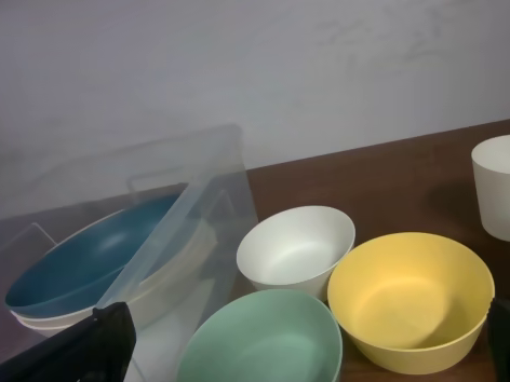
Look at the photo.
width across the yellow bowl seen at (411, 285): 4.6 inches
